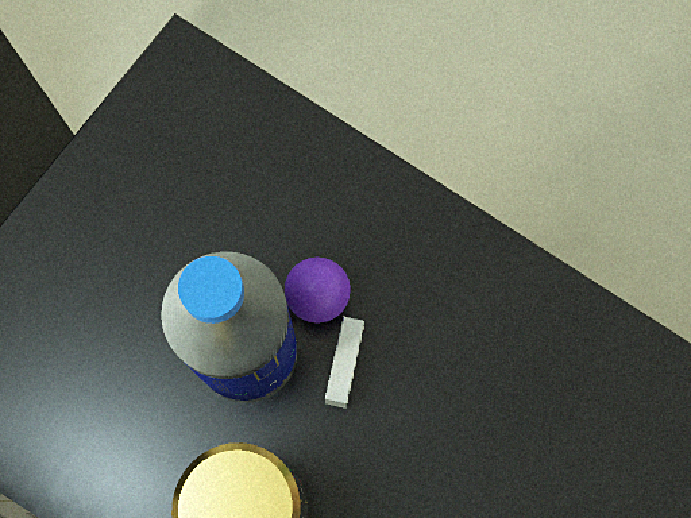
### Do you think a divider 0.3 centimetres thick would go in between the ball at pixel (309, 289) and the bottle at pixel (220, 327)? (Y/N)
Y

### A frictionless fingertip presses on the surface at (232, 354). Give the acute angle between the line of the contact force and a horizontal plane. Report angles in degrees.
about 28°

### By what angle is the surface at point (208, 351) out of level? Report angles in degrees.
about 62°

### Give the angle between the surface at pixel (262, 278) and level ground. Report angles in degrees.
about 62°

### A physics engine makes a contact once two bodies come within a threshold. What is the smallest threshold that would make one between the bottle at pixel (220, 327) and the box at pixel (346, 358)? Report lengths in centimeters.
about 2.5 centimetres

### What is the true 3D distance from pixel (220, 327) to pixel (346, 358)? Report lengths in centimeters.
about 14.8 centimetres

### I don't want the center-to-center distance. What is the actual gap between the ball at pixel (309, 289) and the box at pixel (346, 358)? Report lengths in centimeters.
about 0.4 centimetres

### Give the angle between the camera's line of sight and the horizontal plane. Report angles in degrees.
about 75°

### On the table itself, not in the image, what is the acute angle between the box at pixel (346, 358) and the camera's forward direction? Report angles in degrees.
about 11°

